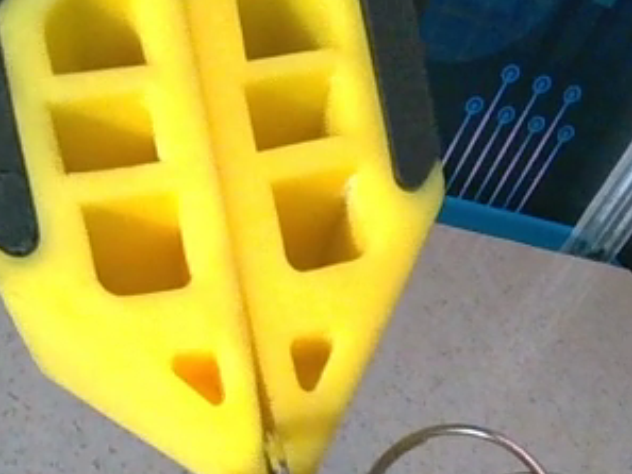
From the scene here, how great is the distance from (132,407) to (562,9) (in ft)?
2.430

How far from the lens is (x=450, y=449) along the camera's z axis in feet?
1.658

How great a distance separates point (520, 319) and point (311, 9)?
60.8 centimetres

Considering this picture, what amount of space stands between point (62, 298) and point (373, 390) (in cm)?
45.0

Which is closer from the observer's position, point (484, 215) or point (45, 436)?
point (45, 436)

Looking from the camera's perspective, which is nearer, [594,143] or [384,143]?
[384,143]

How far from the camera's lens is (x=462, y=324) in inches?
24.99

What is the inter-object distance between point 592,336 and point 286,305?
2.168ft

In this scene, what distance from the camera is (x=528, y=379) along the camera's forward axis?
0.606m

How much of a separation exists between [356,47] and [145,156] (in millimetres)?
27

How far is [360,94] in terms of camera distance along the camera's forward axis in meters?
0.094

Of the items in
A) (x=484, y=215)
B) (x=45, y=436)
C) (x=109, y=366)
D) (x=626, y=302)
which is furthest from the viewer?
(x=484, y=215)

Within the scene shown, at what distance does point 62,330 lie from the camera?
8.4 cm

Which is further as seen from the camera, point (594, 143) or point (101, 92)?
point (594, 143)

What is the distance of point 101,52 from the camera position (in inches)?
3.68

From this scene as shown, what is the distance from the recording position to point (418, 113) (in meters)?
0.096

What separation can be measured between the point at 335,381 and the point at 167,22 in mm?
43

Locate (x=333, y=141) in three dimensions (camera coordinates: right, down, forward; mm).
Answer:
(2, -11, 93)

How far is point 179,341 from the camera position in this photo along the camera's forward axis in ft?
0.280

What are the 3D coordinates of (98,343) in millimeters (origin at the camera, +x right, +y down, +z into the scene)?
(-22, 11, 84)

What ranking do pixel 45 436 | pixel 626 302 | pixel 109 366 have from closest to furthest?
pixel 109 366 < pixel 45 436 < pixel 626 302

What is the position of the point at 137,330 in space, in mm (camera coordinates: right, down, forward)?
(-18, 10, 85)

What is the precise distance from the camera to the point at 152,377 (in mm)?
85
